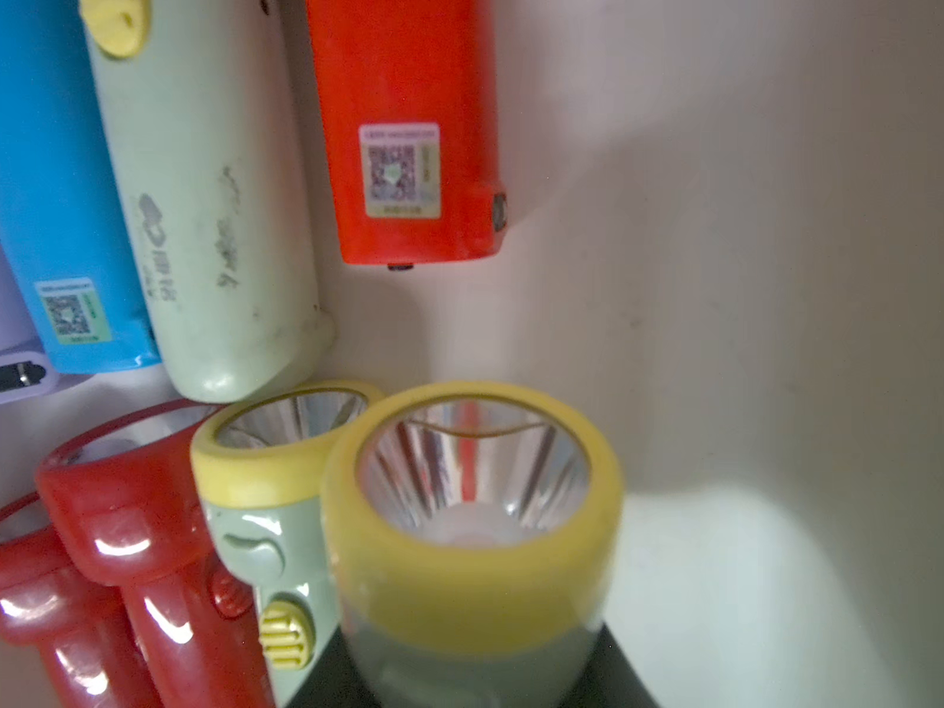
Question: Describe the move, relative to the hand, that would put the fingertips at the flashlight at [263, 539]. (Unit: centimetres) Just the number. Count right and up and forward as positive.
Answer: [-4.4, +1.7, -0.5]

